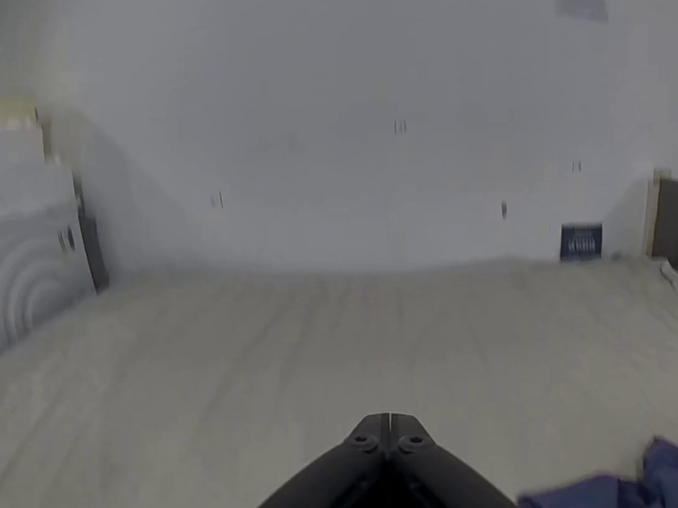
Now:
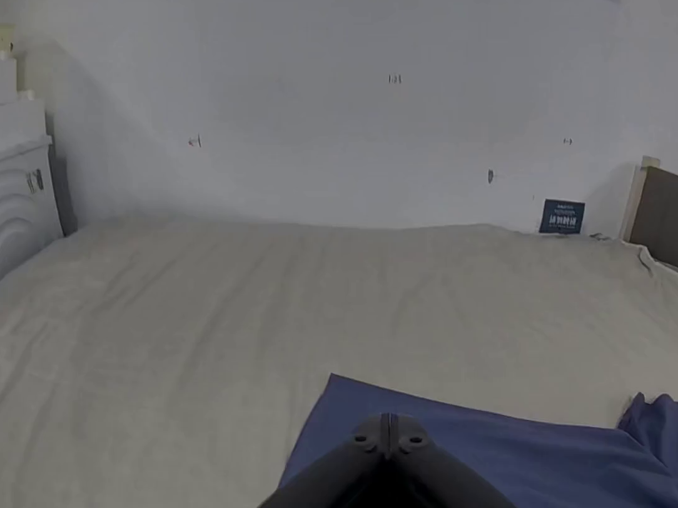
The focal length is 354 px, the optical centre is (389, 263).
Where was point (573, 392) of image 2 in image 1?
[592, 412]
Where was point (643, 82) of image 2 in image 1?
[644, 94]
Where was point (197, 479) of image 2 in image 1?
[215, 506]
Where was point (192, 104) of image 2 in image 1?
[212, 163]
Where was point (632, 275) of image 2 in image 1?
[653, 290]
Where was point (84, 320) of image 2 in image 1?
[115, 365]
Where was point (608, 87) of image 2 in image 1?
[609, 105]
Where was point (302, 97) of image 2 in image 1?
[315, 150]
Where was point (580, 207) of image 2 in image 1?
[598, 229]
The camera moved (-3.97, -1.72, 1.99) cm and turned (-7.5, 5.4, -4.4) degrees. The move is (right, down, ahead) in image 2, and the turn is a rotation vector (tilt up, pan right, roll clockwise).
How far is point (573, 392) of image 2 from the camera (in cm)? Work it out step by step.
Match in image 1: (592, 412)
Lens distortion: too large to triangulate
Estimated depth ≈ 48.3 cm
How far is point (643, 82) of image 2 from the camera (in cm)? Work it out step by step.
Match in image 1: (644, 94)
Lens distortion: too large to triangulate
Estimated depth ≈ 98.8 cm
